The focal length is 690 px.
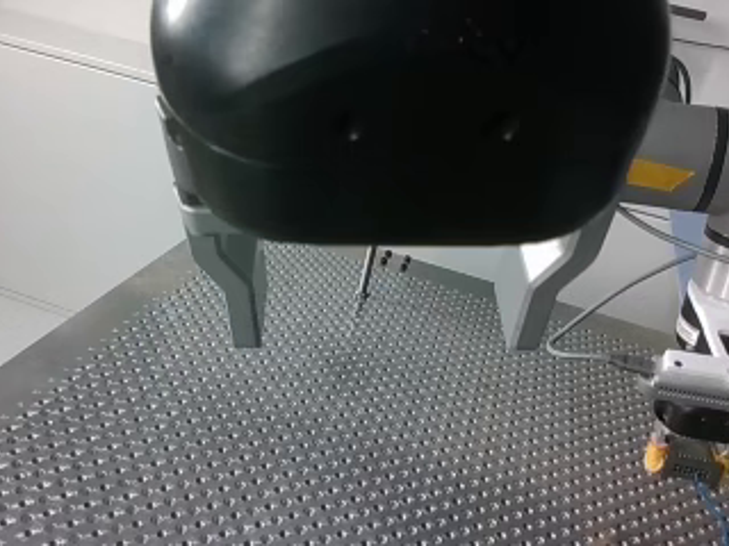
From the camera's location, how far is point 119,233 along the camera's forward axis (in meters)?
1.721

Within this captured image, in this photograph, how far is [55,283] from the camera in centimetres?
184.6

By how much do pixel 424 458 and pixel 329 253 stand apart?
1.340 ft

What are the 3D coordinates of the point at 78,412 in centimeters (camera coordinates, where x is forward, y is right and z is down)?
(58.2, -24.5, 12.0)

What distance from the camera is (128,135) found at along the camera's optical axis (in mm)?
1597

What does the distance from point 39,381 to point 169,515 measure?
0.195m

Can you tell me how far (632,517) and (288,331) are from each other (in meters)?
0.387

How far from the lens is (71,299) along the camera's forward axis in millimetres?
1854

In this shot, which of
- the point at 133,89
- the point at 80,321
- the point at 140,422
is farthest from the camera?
the point at 133,89

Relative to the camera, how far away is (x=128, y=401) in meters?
0.608

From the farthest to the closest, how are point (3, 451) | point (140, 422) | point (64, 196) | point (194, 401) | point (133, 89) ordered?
point (64, 196), point (133, 89), point (194, 401), point (140, 422), point (3, 451)

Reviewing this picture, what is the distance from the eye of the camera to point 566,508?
1.995 feet

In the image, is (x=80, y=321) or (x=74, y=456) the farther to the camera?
(x=80, y=321)

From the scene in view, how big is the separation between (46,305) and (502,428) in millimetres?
1570

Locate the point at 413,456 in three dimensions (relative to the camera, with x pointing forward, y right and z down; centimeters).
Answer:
(62.7, 4.4, 16.7)

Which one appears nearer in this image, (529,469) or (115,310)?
(529,469)

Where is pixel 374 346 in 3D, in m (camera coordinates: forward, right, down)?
(0.777, 0.012, 0.084)

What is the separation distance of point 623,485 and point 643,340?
32.9cm

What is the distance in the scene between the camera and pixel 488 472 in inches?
24.80

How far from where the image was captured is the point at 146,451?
560mm

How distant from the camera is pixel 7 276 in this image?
188.1cm

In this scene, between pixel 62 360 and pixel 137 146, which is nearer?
pixel 62 360

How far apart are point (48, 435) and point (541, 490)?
0.426 metres
